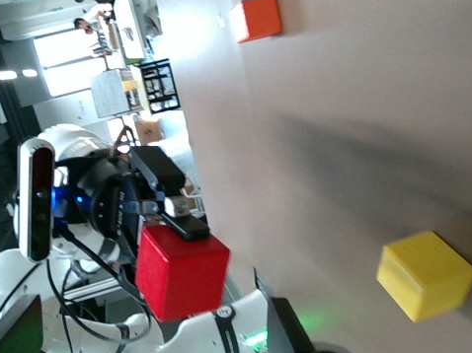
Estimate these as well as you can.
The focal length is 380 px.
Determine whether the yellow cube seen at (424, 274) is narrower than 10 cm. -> yes
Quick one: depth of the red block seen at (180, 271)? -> 0.218 m
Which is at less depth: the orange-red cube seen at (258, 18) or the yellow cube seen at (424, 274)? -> the yellow cube
